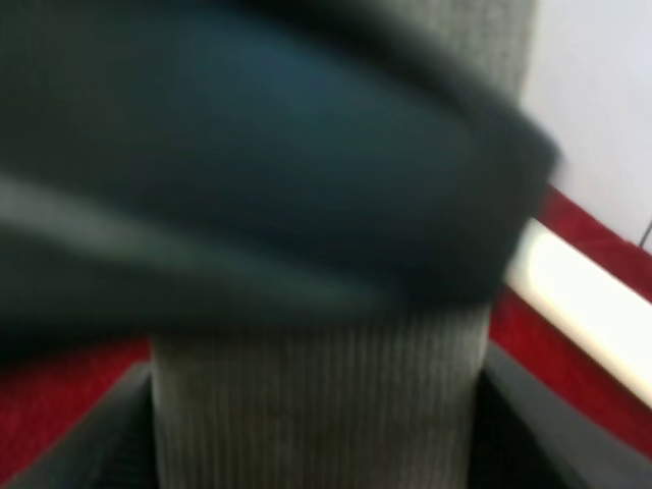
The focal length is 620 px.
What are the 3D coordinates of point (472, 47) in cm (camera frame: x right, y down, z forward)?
(1.7, -2.6, 7.7)

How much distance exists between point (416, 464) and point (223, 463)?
0.029 meters

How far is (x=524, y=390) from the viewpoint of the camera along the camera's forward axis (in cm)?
9.0

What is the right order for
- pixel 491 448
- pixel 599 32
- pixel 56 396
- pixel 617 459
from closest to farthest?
pixel 617 459, pixel 491 448, pixel 56 396, pixel 599 32

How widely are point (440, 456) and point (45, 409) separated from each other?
330 millimetres

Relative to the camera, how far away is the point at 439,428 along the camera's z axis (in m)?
0.096

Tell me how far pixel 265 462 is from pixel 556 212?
45.2 cm

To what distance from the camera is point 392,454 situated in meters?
0.095

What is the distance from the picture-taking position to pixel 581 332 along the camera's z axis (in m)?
0.401

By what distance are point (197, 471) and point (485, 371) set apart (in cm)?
4.6

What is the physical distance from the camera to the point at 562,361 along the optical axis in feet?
1.302

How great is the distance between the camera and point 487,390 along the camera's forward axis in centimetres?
9.4

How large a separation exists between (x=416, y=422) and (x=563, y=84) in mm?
465

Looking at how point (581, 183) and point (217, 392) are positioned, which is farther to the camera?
point (581, 183)

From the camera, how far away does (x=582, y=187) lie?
51.7 centimetres

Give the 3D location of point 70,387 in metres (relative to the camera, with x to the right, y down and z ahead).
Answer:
(-0.157, 0.077, 0.377)

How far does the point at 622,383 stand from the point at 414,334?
1.140ft

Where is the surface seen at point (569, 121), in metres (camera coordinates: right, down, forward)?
(0.190, -0.109, 0.505)

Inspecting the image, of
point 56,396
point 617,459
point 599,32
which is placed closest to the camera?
point 617,459

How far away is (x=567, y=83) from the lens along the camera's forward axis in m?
0.493

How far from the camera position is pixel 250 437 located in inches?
3.63

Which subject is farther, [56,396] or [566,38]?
[566,38]

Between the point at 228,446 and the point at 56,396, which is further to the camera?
the point at 56,396
